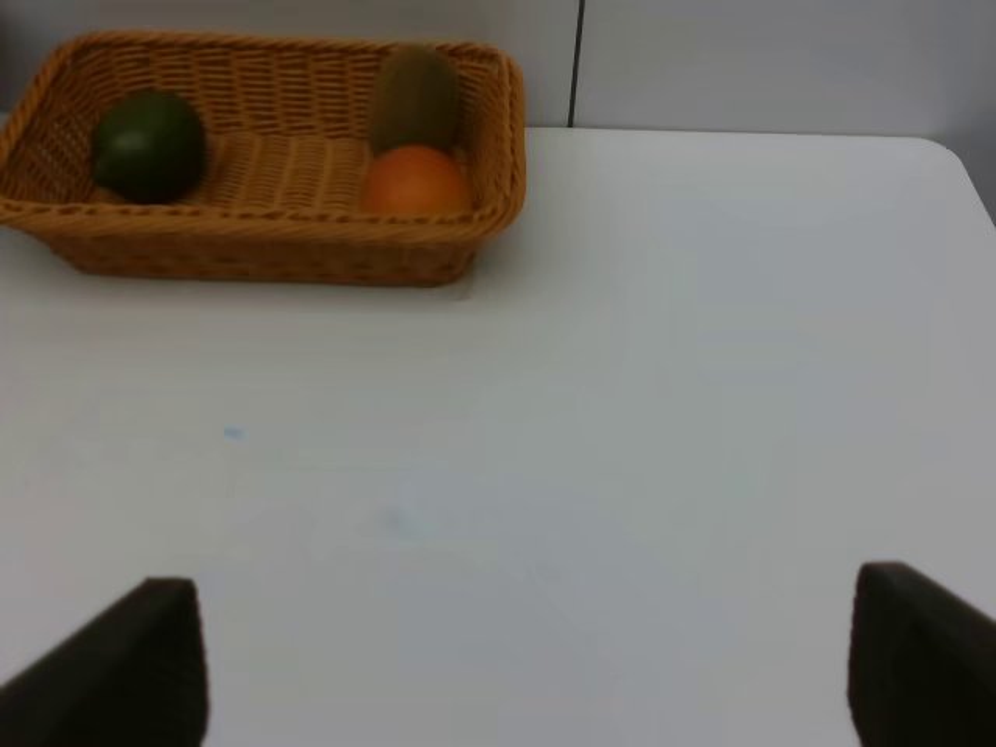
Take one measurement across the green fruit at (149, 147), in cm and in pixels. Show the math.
Actual size ~ 6.7 cm
Edge pixels: (91, 147), (206, 147)
Size in the image = 206 - 91 = 115 px
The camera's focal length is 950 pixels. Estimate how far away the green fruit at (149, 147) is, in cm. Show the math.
Depth = focal length * actual size / size in the image = 950 * 6.7 / 115 = 55.3 cm
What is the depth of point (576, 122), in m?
0.71
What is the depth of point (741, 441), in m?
0.50
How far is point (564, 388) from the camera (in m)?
0.52
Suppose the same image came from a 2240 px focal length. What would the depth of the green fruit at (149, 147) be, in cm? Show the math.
Depth = focal length * actual size / size in the image = 2240 * 6.7 / 115 = 130.5 cm
